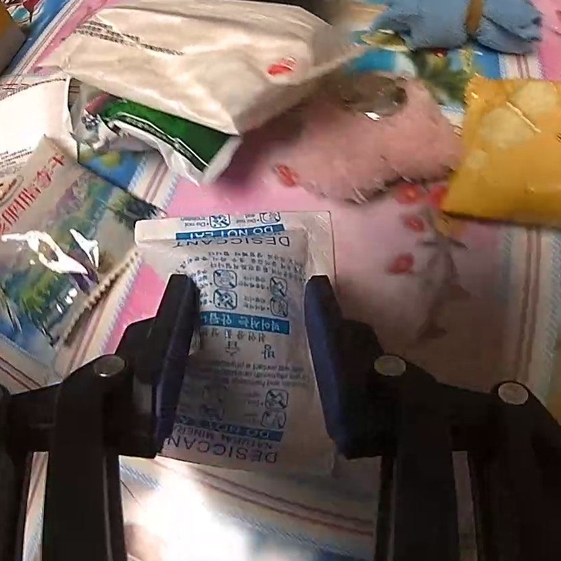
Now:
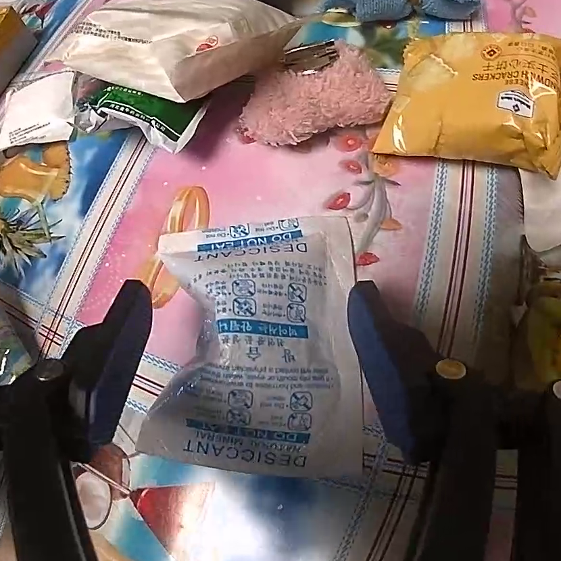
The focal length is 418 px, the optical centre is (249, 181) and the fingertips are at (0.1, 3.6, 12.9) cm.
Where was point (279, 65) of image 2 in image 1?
[338, 99]
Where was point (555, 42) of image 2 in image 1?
out of view
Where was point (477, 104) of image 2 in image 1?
out of view
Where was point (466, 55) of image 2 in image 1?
[547, 109]
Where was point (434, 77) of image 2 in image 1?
[513, 132]
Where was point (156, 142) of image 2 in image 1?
[179, 170]
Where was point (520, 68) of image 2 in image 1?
out of view
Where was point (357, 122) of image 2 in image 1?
[425, 176]
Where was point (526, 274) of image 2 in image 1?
out of view
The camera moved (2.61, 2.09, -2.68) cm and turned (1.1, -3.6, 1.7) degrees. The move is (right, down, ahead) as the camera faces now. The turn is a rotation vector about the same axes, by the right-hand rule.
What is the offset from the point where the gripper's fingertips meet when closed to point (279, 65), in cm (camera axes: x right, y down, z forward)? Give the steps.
Match in image 1: (338, 99)
Lens distortion: small
Corrected for the turn = (338, 99) rotated by (-1.1, 3.6, -1.7) degrees = (363, 103)
Parallax in x = 363 − 279 = 84 px
Pixels from centre = 363 − 249 = 114 px
Depth = (focal length × move right − pixels from centre × move ahead) ÷ parallax = (418 × 2.61 − 114 × (-2.68)) ÷ 84 = (1090.98 − (-305.52)) ÷ 84 = 1396.5 ÷ 84 = 16.6 cm
Right of the camera ≈ 1.2 cm
Down from the camera ≈ -4.8 cm
From the fingertips = (right, down, depth) − fingertips = (1.2, -4.8, 16.6) − (0.1, 3.6, 12.9) = (1.1, -8.4, 3.7) cm
Between the fingers? no
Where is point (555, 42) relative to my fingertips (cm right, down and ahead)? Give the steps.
Match in image 1: out of view, so can't triangulate
Estimated depth ≈ 11.6 cm
Right of the camera ≈ 11.2 cm
Down from the camera ≈ -5.1 cm
From the fingertips = (right, down, depth) − fingertips = (11.2, -5.1, 11.6) − (0.1, 3.6, 12.9) = (11.1, -8.7, -1.3) cm
Between the fingers? no
